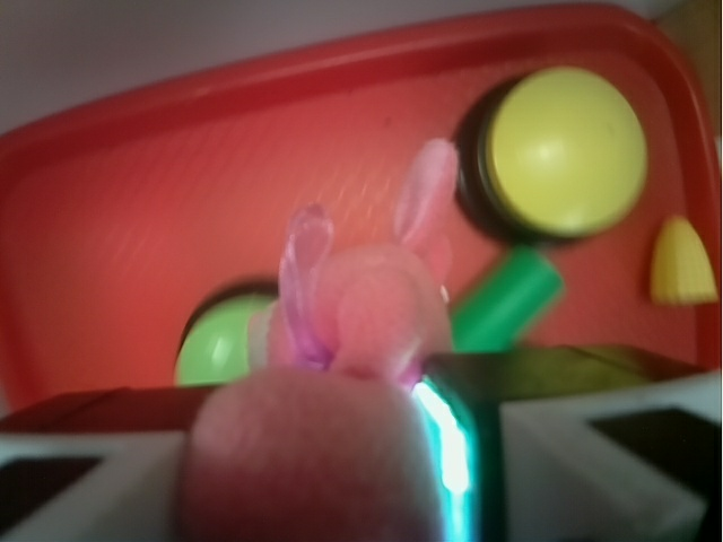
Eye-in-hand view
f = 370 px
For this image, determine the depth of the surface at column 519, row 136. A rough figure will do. 148 millimetres
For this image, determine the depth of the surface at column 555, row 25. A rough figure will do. 163 millimetres
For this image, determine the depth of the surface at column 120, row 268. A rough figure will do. 191 millimetres
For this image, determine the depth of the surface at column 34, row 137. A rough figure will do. 172 millimetres
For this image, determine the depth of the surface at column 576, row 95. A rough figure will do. 145 millimetres
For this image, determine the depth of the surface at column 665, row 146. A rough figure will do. 181 millimetres
